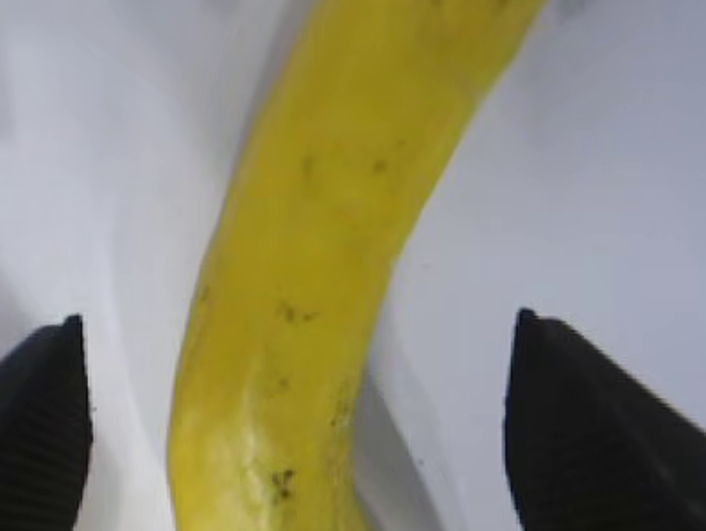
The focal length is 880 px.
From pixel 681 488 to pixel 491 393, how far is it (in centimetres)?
10.4

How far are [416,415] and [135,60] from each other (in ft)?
0.300

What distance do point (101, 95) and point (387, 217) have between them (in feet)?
0.215

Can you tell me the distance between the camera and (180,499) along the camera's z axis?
14.9 centimetres

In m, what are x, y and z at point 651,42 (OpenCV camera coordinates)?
(0.056, -0.042, 0.166)

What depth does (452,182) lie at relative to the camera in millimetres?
172

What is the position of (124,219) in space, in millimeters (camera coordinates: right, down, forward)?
(-45, -9, 172)

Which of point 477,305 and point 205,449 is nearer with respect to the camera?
point 205,449

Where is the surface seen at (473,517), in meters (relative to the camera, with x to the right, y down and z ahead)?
(0.025, 0.053, 0.194)

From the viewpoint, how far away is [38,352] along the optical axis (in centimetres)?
10.5

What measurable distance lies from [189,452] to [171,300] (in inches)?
1.61

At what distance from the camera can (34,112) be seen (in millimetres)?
165

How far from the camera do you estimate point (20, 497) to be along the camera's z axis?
0.096 metres

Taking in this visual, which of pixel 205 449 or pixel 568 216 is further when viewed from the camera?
pixel 568 216

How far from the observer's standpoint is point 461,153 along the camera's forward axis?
17.1 cm

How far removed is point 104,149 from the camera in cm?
16.7

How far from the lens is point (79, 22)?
16.1cm

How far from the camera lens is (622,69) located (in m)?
0.167

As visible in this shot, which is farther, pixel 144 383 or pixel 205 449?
pixel 144 383

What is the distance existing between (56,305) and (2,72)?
0.155ft

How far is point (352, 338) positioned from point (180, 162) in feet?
0.176
